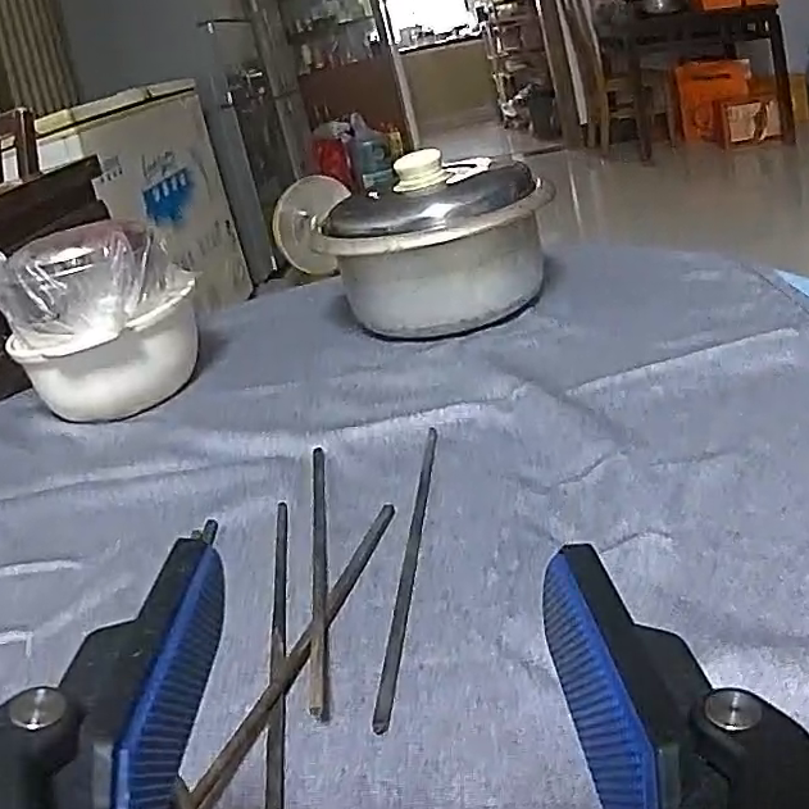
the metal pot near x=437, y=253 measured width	19.4cm
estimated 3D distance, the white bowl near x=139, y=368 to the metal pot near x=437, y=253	26.3cm
